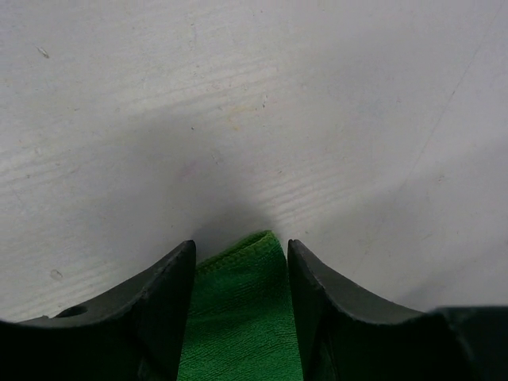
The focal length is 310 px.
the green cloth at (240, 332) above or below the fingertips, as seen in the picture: below
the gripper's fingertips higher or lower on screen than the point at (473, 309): higher
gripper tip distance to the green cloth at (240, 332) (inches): 2
